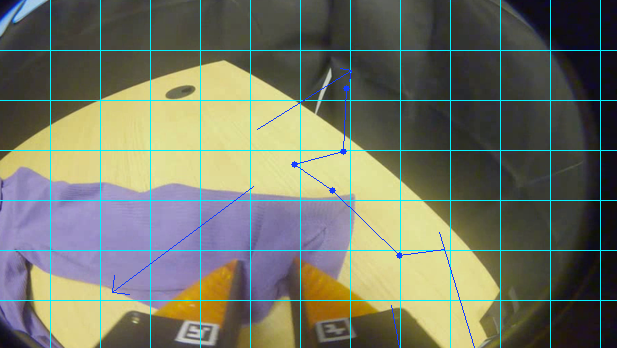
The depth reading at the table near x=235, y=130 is 206 mm.
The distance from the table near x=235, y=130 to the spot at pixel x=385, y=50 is 383 mm.
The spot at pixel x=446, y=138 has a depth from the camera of 375 mm.
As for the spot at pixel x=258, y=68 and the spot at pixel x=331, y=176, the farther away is the spot at pixel x=258, y=68.
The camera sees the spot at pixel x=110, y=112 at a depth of 235 mm.
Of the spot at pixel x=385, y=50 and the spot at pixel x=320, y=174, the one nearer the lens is the spot at pixel x=320, y=174.
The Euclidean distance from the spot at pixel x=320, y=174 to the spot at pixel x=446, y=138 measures 349 mm.
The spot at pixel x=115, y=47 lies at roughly 238 mm from the camera.
